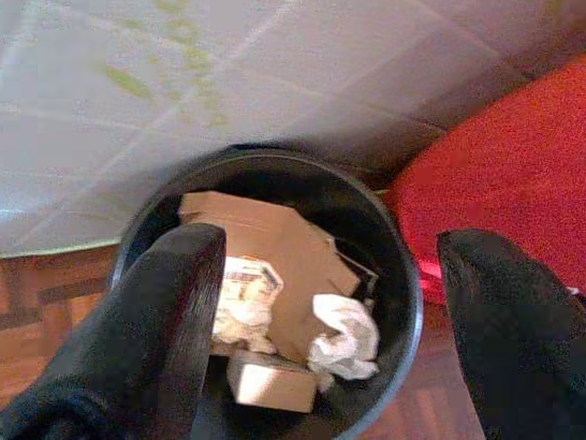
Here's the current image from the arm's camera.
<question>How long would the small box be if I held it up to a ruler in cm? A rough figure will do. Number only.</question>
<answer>10</answer>
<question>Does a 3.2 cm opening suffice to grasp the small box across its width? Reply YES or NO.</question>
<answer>NO</answer>
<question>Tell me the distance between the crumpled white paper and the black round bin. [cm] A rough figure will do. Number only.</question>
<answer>8</answer>
